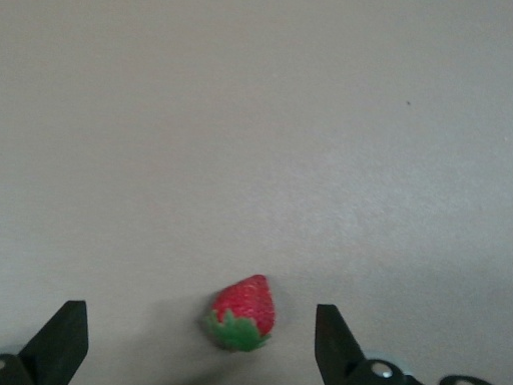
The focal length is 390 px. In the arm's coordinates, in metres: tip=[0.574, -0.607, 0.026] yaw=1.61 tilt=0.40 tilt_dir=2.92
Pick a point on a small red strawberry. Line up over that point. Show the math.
Small red strawberry: pixel (239, 321)
Spot straight below the gripper: (199, 322)
Error right in the picture: about 0.016 m
Error up in the picture: about 0.001 m
Picture right, in the arm's axes = (cos(yaw), sin(yaw)) = (cos(1.61), sin(1.61)) = (-0.039, 0.999)
Picture up, in the arm's axes = (-sin(yaw), cos(yaw)) = (-0.999, -0.039)
Move = error right * picture right + error up * picture up = 0.016 * (-0.039, 0.999) + 0.001 * (-0.999, -0.039) = (-0.002, 0.016) m
Goal = tip + move = (0.574, -0.607) + (-0.002, 0.016) = (0.572, -0.591) m
Length of the move = sqrt((-0.002)^2 + 0.016^2) = 0.016 m
Lined up before moving (within 0.02 m)? 0.016 < 0.02, so yes
